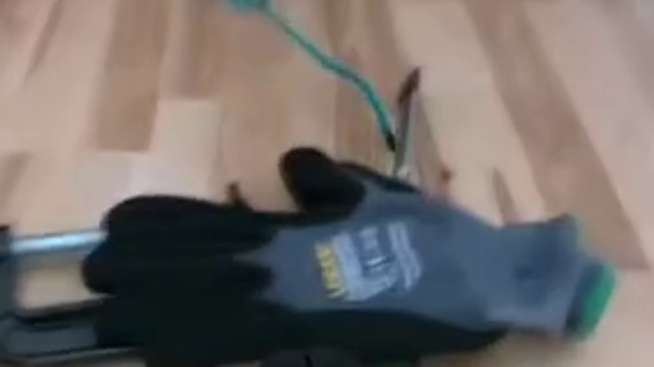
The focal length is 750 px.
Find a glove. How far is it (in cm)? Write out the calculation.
Position in the image: (377, 275)
Opposite edges: (83, 270), (579, 241)
Size in the image = √((579 - 83)² + (270 - 241)²) = 497 px
Real size ≈ 23.1 cm
Distance = focal length × real size / size in the image = 750 × 23.1 / 497 = 34.9 cm
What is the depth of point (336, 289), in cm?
31.8
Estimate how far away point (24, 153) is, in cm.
43.6
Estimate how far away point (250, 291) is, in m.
0.322
